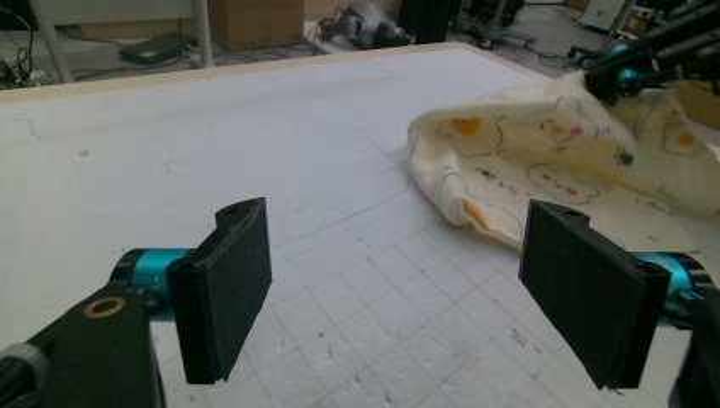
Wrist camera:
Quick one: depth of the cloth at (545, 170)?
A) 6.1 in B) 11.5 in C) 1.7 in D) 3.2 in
B
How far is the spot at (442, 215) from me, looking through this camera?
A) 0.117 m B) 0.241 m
B
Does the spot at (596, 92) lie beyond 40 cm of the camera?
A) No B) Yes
A
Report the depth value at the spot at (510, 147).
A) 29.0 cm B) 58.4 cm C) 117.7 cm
A
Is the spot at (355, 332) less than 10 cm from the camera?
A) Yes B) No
B
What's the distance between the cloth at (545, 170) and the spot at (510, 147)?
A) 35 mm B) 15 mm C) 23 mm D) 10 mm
A
